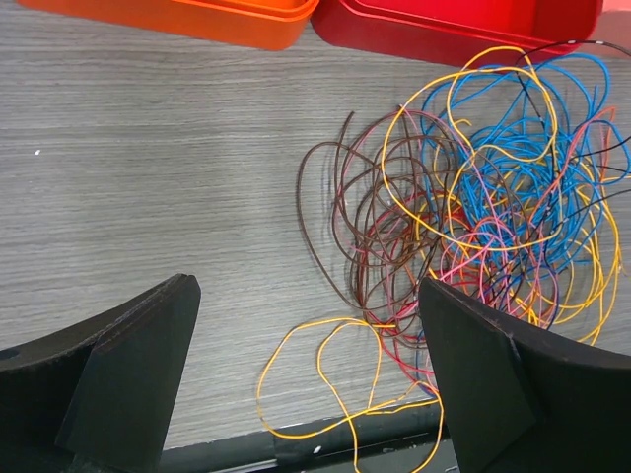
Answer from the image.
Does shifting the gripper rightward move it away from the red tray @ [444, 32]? no
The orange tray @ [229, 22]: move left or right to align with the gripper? right
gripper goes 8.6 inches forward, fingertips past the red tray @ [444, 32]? yes
